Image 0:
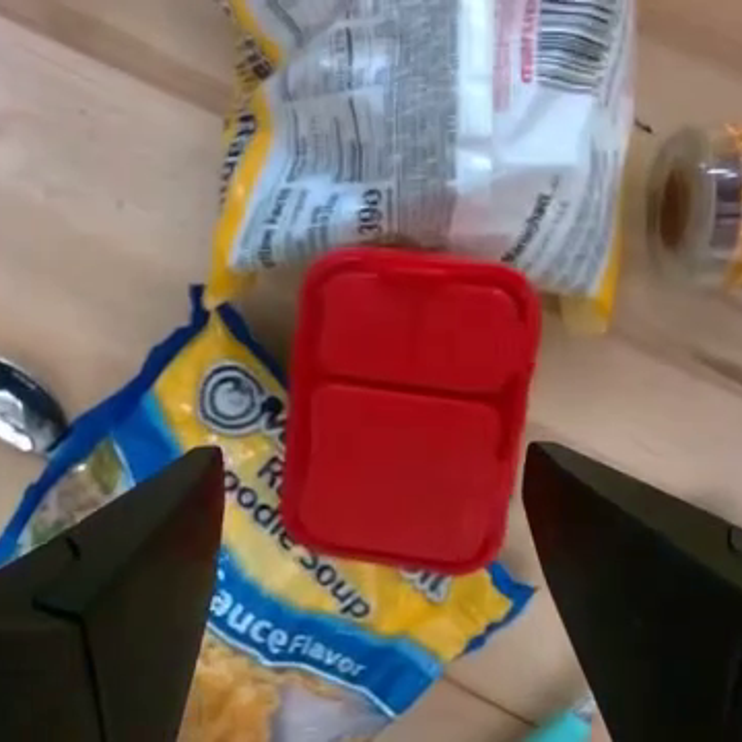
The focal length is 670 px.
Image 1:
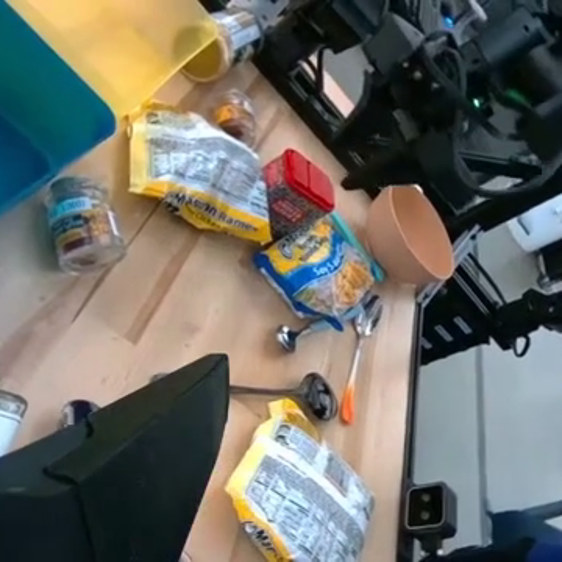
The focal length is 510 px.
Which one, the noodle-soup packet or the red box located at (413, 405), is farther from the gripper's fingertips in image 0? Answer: the noodle-soup packet
